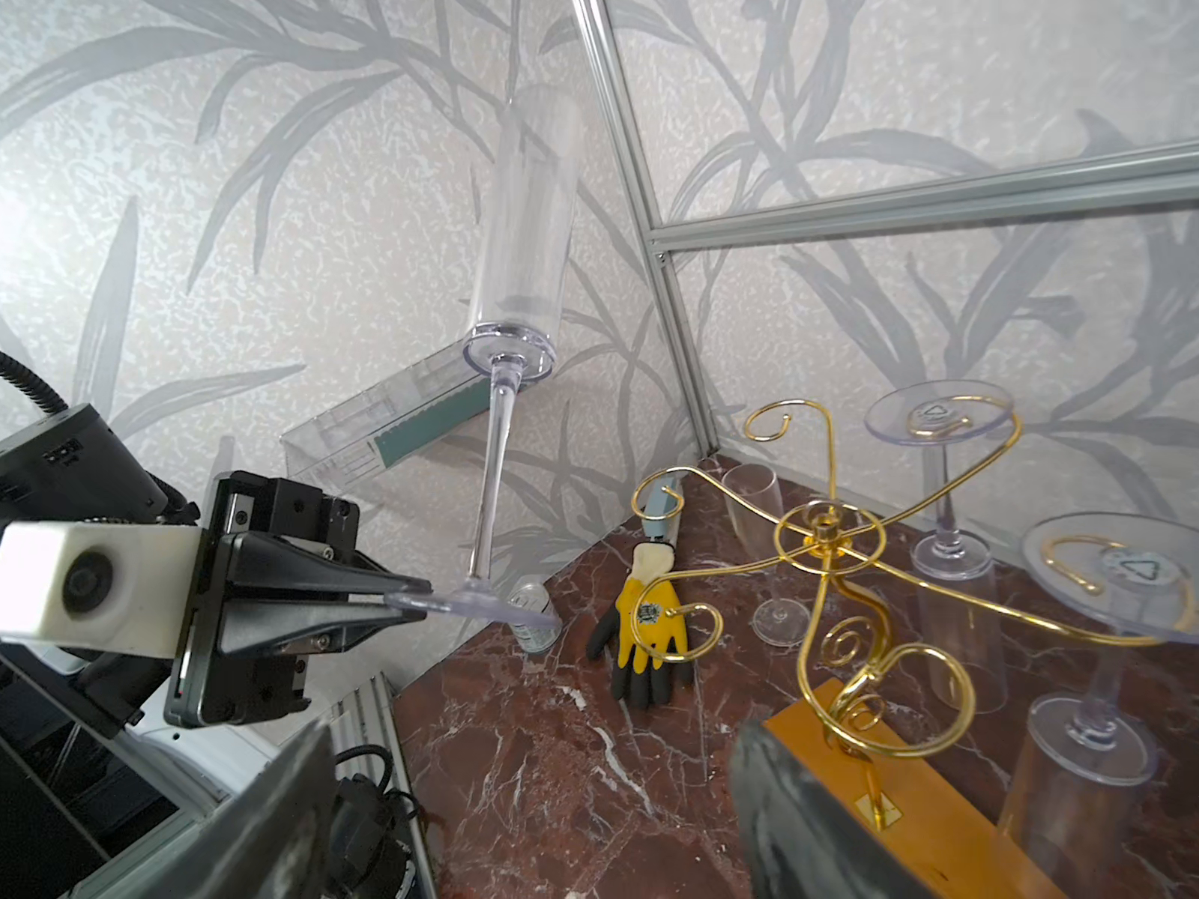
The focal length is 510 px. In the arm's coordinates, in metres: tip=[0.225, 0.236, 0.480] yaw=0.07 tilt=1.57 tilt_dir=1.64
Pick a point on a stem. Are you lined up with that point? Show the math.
Stem: at (508, 366)
Spot straight below the gripper: below the image
Gap right in the image ≈ -0.003 m
Gap up in the image ≈ 0.158 m
Image right, in the arm's axes = (cos(yaw), sin(yaw)) = (cos(0.07), sin(0.07)) = (0.998, 0.070)
Image up, in the arm's axes = (-sin(yaw), cos(yaw)) = (-0.070, 0.998)
Move = gap right · image right + gap up · image up = -0.003 · (0.998, 0.070) + 0.158 · (-0.070, 0.998) = (-0.014, 0.157) m
Goal = tip + move = (0.225, 0.236) + (-0.014, 0.157) = (0.211, 0.393) m
Distance to move = √((-0.014)² + 0.157²) = 0.158 m
Lined up (within 0.02 m)? 0.158 ≥ 0.02, so no
